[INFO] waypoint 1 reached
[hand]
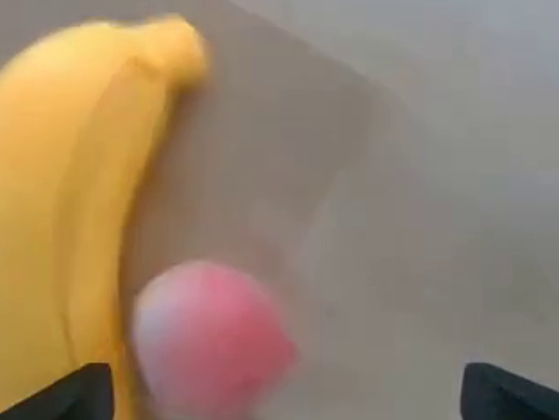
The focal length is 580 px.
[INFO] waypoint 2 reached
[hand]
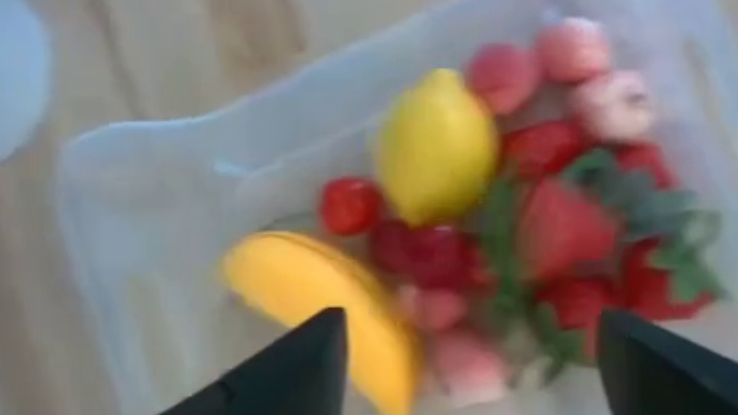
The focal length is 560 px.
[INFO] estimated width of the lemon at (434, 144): 4.7 centimetres
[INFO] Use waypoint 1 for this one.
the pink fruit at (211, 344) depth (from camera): 10.5 centimetres
